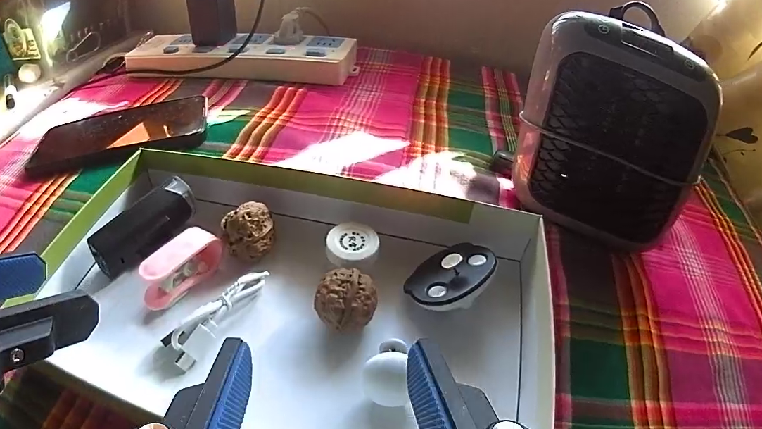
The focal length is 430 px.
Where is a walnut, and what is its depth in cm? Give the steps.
Position in the image: (346, 301)
Opposite edges: (333, 327), (359, 270)
Span in pixels = √((359 - 333)² + (327 - 270)²) = 63 px
Real span ≈ 2.7 cm
Depth = focal length · real span / span in pixels = 430 · 2.7 / 63 = 18.4 cm
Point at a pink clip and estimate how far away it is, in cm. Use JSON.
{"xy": [181, 262], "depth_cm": 19.9}
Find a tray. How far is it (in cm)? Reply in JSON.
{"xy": [311, 418], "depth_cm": 16.8}
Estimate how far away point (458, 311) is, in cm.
20.4
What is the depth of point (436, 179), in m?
0.28
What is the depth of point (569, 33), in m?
0.18
